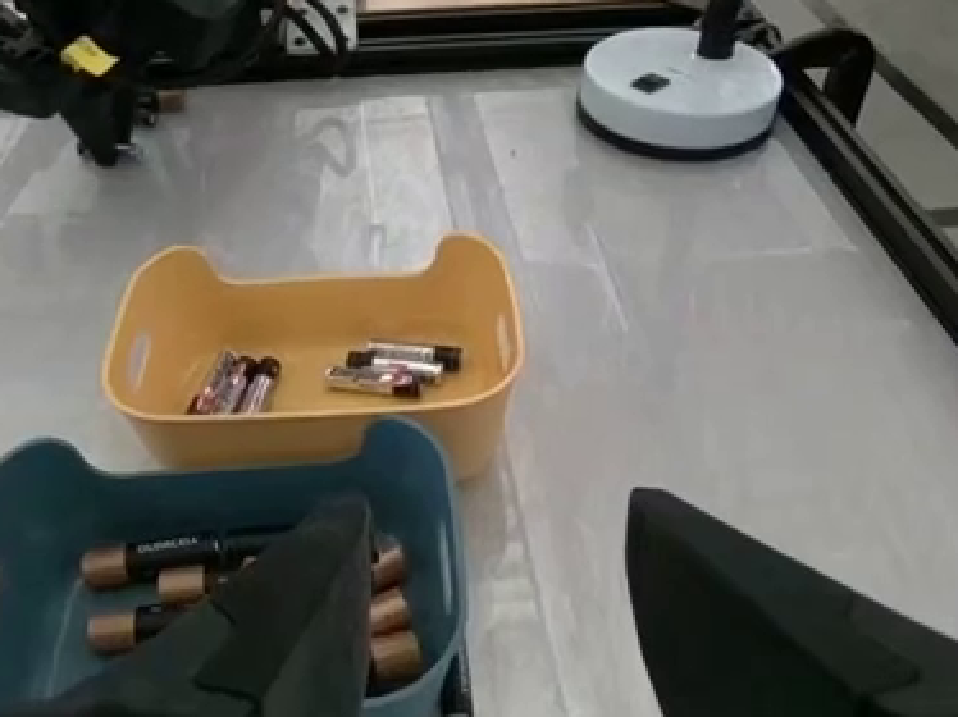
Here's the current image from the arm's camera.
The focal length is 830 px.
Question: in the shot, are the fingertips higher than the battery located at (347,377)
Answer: no

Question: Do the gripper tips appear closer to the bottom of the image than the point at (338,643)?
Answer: no

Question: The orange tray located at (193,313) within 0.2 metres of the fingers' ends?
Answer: no

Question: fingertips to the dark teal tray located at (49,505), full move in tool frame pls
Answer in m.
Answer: left 0.141, down 0.082, forward 0.162

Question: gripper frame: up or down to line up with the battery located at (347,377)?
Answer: down

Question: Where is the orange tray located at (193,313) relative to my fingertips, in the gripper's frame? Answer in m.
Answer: left 0.111, down 0.039, forward 0.261

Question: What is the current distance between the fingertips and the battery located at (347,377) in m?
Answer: 0.266

